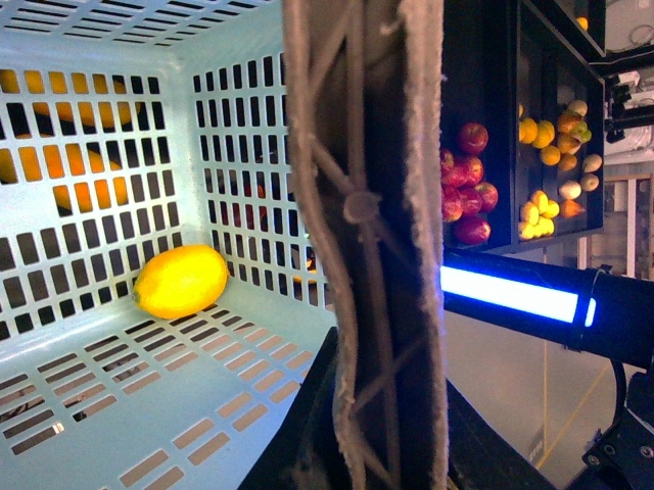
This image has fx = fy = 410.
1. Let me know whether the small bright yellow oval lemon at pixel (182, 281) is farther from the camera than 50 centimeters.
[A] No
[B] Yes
[A]
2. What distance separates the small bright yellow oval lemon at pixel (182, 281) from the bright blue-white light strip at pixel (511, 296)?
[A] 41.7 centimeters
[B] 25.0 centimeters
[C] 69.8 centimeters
[B]
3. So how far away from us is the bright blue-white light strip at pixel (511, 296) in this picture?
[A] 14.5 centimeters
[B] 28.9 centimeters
[B]
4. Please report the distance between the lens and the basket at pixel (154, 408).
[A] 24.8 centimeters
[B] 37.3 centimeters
[A]
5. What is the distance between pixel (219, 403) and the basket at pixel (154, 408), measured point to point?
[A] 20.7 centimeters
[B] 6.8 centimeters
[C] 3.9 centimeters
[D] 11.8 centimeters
[C]
